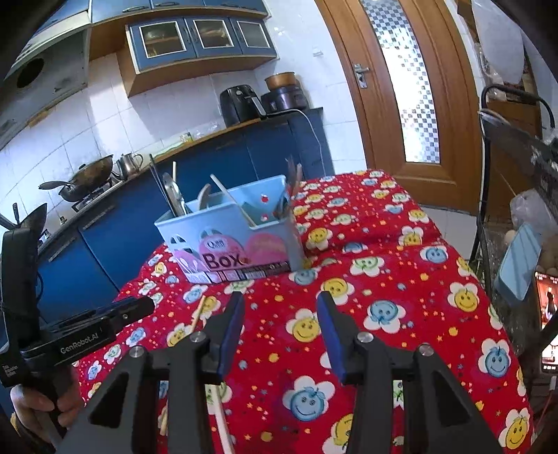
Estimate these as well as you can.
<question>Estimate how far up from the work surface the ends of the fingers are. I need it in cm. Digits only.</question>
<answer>7.2</answer>
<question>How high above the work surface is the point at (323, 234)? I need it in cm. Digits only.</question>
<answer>0.0</answer>
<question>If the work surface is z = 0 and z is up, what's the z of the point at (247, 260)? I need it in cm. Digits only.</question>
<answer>2.7</answer>
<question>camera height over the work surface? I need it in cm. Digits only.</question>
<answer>16.7</answer>
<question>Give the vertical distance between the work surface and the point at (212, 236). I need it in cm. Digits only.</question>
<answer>7.0</answer>
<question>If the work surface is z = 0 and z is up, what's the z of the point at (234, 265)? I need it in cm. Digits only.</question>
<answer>2.4</answer>
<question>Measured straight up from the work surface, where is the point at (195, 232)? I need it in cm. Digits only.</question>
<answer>8.1</answer>
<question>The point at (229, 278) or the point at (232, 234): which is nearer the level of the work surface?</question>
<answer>point at (229, 278)</answer>
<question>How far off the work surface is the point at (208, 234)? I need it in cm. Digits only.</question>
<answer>7.4</answer>
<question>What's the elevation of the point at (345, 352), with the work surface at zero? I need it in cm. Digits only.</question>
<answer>9.0</answer>
